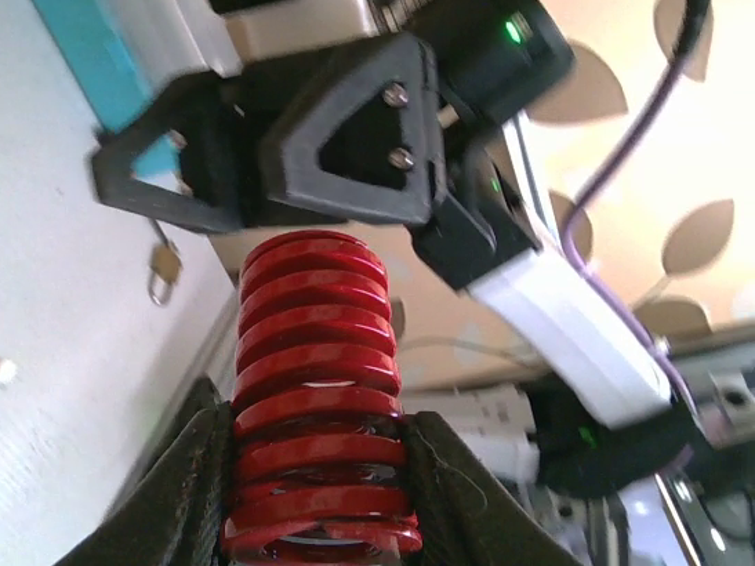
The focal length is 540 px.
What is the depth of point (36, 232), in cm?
45.7
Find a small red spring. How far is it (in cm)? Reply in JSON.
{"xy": [318, 500], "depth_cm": 7.3}
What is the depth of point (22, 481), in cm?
38.5
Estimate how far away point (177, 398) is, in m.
0.571
